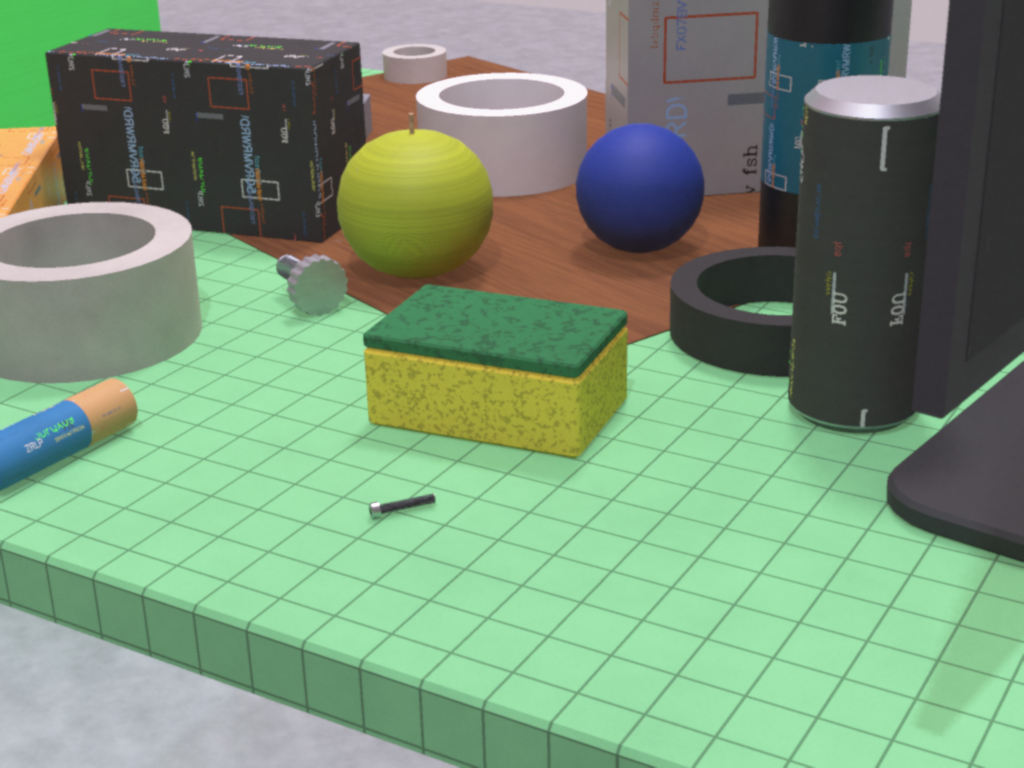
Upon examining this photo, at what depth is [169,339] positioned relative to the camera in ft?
2.344

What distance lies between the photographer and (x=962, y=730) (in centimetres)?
45.7

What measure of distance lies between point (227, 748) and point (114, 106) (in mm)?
1216

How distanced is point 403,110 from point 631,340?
1.438ft

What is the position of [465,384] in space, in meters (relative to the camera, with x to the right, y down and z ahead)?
(-0.018, 0.000, 0.622)

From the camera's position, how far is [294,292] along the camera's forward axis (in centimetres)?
74.8

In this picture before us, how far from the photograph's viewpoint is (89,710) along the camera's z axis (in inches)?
78.39

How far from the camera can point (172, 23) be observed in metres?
5.856

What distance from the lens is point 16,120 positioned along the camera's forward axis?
212.8 cm

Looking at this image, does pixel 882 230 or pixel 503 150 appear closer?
pixel 882 230

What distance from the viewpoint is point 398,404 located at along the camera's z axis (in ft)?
2.095

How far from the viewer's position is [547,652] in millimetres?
498

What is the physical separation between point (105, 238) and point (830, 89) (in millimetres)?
360

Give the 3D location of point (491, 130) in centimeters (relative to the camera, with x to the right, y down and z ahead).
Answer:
(-1.2, -14.5, 90.5)

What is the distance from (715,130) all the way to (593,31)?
479.7 cm

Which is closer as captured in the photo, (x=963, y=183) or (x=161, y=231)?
(x=963, y=183)

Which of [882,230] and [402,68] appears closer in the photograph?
[882,230]
